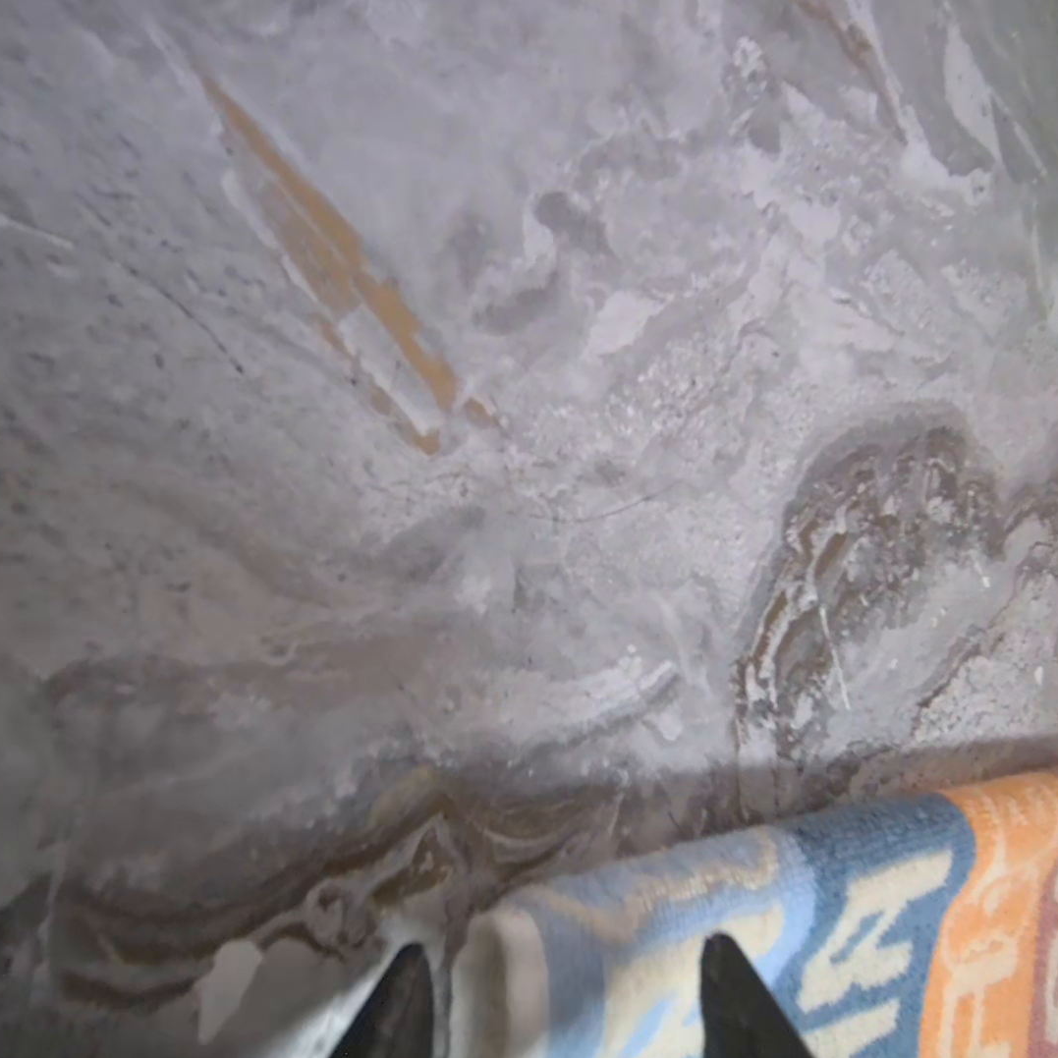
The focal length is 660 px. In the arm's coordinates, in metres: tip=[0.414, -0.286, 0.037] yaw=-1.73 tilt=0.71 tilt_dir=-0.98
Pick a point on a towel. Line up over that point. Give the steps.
Towel: at (948, 927)
Spot straight below the gripper: (549, 970)
Error right in the image: about 0.123 m
Error up in the image: about -0.029 m (measured in the arm's xy plane; from this camera angle, the point appears above the landing spot)
Image right, in the arm's axes = (cos(yaw), sin(yaw)) = (cos(-1.73), sin(-1.73)) = (-0.159, -0.987)
Image up, in the arm's axes = (-sin(yaw), cos(yaw)) = (0.987, -0.159)
Move = error right * image right + error up * image up = 0.123 * (-0.159, -0.987) + (-0.029) * (0.987, -0.159) = (-0.048, -0.117) m
Goal = tip + move = (0.414, -0.286) + (-0.048, -0.117) = (0.366, -0.403) m
Distance to move = sqrt((-0.048)^2 + (-0.117)^2) = 0.126 m
Lined up already (within 0.02 m)? 0.126 >= 0.02, so no
